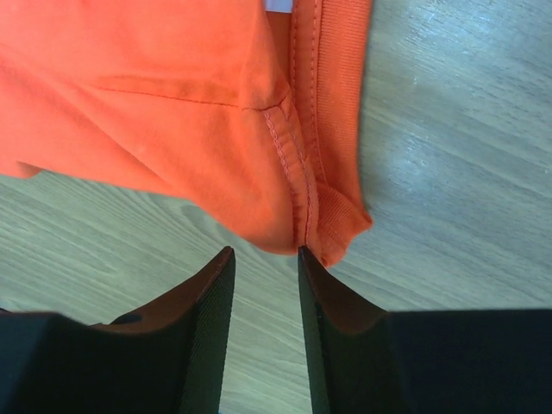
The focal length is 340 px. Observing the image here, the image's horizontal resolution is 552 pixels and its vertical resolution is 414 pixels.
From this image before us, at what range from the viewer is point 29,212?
0.219 metres

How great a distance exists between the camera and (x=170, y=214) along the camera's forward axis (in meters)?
0.192

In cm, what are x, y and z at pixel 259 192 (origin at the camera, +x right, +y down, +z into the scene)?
(-0.9, -0.7, 15.1)

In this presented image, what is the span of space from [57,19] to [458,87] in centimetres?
16.4

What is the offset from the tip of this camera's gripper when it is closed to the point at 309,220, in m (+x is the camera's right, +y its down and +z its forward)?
(0.020, -0.015, 0.001)

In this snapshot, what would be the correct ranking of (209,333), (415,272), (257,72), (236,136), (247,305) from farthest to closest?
(247,305) → (415,272) → (236,136) → (257,72) → (209,333)

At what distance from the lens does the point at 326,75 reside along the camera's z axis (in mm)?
134

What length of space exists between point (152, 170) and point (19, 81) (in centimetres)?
7.3

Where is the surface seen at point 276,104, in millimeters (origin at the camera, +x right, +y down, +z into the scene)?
(-1, -40, 131)

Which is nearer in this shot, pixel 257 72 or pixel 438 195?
pixel 257 72

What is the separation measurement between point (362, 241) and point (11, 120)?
0.183 metres

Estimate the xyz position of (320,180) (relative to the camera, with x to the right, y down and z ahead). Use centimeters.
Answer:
(1.9, -1.3, 15.4)

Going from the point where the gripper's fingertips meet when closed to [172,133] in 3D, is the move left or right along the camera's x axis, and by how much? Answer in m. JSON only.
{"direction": "left", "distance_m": 0.041}

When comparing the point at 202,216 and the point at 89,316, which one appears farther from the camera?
the point at 89,316

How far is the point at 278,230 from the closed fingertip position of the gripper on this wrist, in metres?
0.012

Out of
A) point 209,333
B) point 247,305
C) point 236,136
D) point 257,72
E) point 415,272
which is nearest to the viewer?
point 209,333

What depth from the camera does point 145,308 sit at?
8.3 cm

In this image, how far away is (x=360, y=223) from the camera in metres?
0.161

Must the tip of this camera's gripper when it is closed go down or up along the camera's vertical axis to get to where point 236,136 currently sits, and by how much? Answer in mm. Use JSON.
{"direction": "up", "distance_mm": 51}

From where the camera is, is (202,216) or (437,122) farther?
(202,216)

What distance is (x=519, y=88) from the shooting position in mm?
122

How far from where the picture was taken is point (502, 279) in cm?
16.4

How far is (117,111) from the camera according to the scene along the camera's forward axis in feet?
0.495

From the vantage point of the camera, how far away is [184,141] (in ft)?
0.493

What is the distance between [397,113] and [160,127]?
0.101 meters

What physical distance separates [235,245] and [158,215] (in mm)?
48

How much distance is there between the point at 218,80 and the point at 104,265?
0.159m
